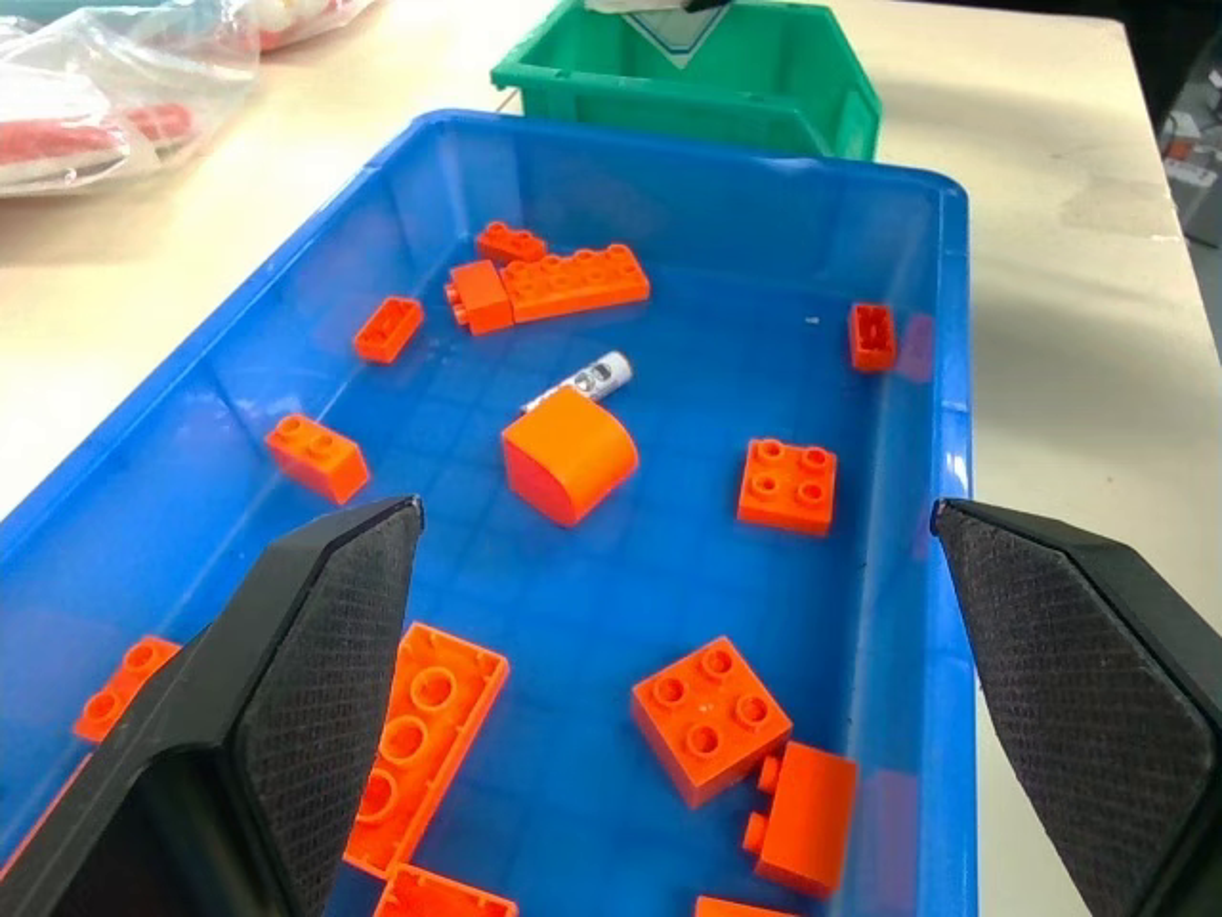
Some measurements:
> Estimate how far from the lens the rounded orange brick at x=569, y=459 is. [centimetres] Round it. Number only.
24
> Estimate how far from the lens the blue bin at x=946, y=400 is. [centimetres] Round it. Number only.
21
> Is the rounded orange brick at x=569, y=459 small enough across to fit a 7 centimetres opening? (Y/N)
Y
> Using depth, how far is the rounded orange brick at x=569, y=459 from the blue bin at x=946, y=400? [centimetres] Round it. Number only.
11
